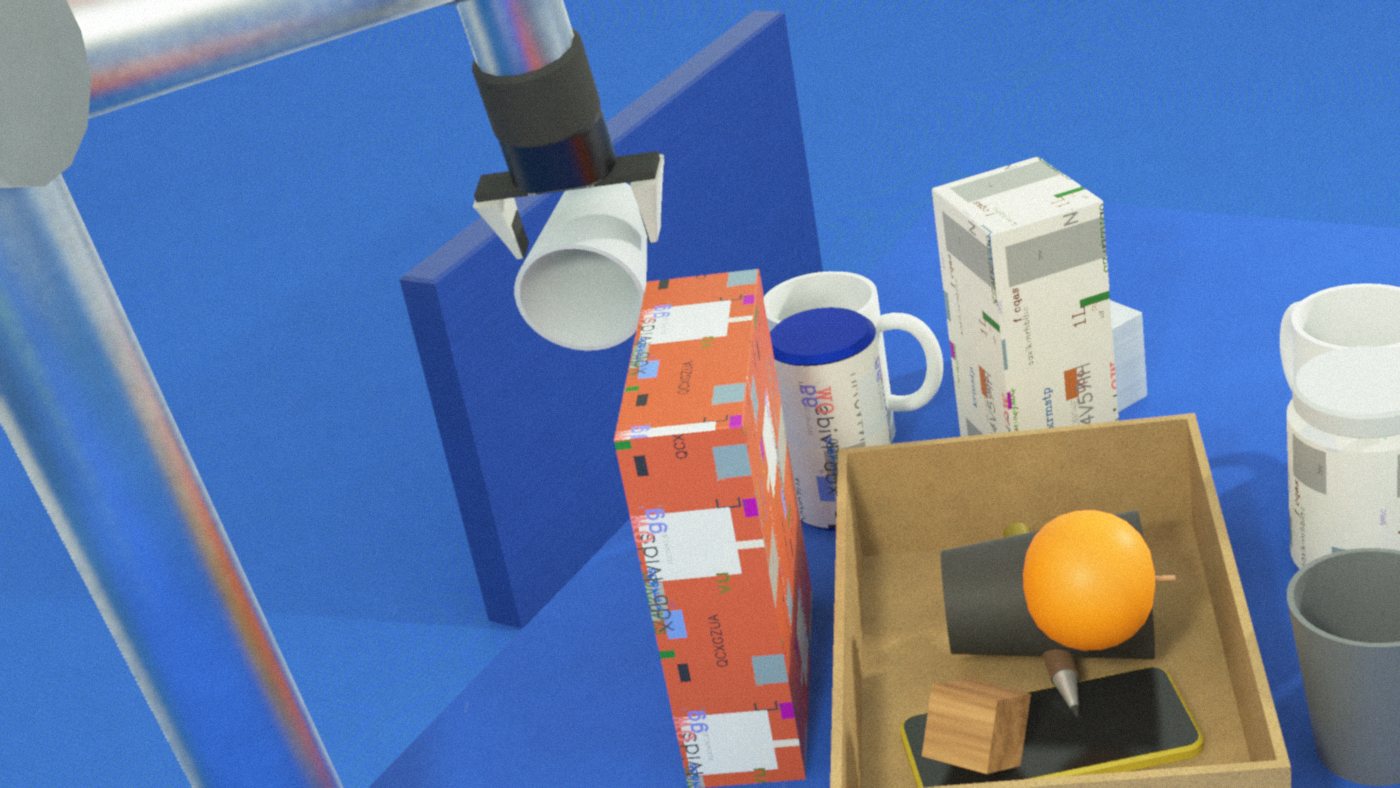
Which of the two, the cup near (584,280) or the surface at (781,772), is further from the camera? The cup near (584,280)
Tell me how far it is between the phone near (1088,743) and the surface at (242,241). 304.2 centimeters
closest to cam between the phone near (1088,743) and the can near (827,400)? The phone
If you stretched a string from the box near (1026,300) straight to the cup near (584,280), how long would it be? 26.1 centimeters
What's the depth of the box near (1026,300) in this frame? 116.0 centimeters
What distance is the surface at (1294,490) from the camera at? 109.8 centimeters
